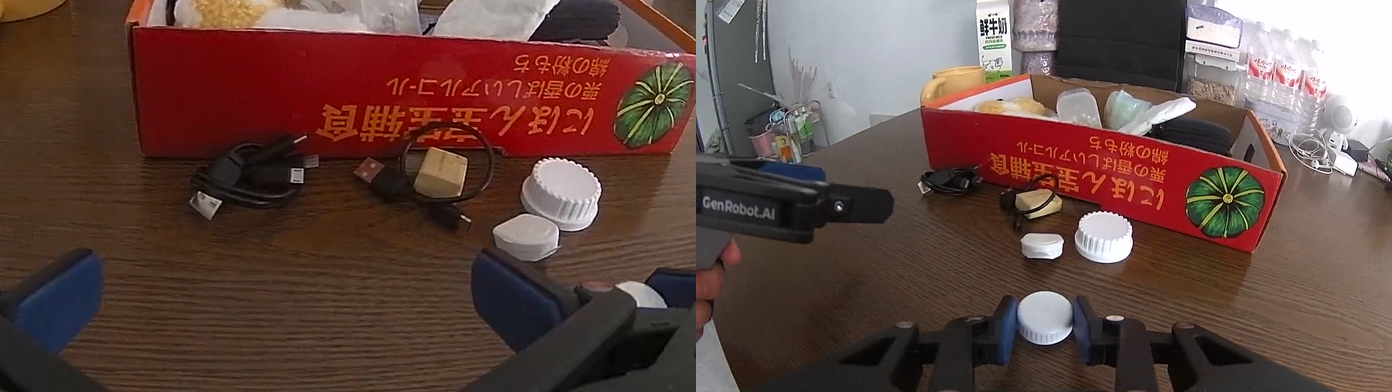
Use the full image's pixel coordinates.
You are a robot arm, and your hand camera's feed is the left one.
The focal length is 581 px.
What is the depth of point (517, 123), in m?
0.29
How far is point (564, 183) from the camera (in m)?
0.26
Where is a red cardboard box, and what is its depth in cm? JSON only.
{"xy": [415, 106], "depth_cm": 27.4}
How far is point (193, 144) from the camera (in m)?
0.28
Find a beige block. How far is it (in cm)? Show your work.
Position in the image: (438, 176)
Endpoints: (418, 168), (464, 183)
Size in the image = √((464 − 418)² + (183 − 168)²) = 48 px
Actual size ≈ 2.3 cm
Distance = focal length × actual size / size in the image = 581 × 2.3 / 48 = 27.8 cm
